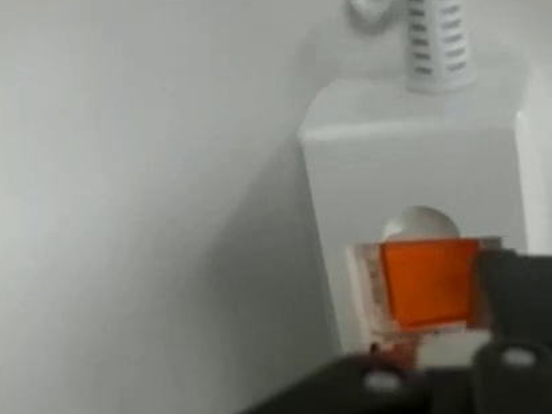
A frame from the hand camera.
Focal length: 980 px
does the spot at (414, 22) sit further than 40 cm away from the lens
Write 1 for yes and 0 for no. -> 0
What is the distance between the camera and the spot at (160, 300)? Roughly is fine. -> Estimated at 29 cm.
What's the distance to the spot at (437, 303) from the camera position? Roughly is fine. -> The camera is 23 cm from the spot at (437, 303).
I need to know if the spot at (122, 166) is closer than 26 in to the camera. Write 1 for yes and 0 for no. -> 1
